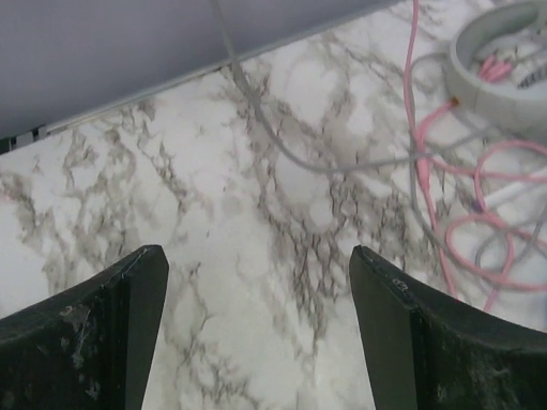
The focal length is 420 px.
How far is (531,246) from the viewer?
1.258 feet

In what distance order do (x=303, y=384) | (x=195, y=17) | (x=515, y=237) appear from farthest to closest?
(x=195, y=17), (x=515, y=237), (x=303, y=384)

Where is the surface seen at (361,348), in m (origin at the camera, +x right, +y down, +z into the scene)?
(0.074, 0.121, 0.355)

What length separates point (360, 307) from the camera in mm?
133

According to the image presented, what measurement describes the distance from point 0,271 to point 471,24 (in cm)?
57.7

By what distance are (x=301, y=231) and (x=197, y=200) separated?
0.12 meters

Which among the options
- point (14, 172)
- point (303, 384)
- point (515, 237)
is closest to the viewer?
point (303, 384)

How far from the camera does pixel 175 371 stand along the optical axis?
36.1cm

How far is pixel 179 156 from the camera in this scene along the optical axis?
0.48 meters

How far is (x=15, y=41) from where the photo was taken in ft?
1.54

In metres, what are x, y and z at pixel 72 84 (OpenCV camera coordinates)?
(-0.261, -0.157, 0.538)

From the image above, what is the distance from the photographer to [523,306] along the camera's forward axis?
1.175ft

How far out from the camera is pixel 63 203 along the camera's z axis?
1.518 feet

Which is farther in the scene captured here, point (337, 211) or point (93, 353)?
point (337, 211)

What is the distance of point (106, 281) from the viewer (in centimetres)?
10.9

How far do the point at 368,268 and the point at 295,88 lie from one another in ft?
1.40

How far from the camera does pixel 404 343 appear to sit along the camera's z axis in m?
0.09

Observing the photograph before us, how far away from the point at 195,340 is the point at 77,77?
0.38 metres

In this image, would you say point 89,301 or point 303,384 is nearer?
point 89,301

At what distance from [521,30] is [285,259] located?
39.7 cm

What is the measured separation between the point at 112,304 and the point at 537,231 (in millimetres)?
399

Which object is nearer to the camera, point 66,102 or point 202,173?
point 202,173

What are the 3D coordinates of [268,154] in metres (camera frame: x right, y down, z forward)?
(-0.006, -0.056, 0.468)
